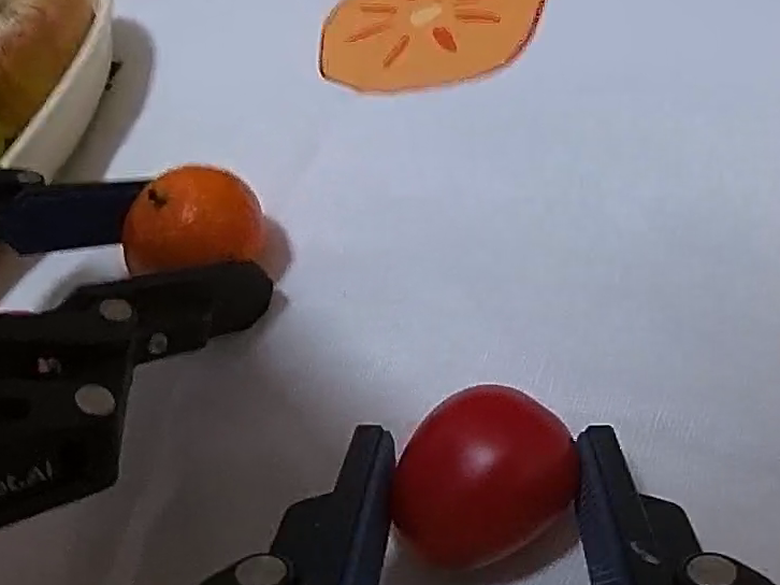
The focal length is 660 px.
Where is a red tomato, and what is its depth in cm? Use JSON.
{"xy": [485, 476], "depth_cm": 10.9}
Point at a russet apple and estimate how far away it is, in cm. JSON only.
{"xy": [19, 30], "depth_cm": 18.9}
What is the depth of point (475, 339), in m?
0.151
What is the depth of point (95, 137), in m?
0.229
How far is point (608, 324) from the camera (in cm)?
14.7
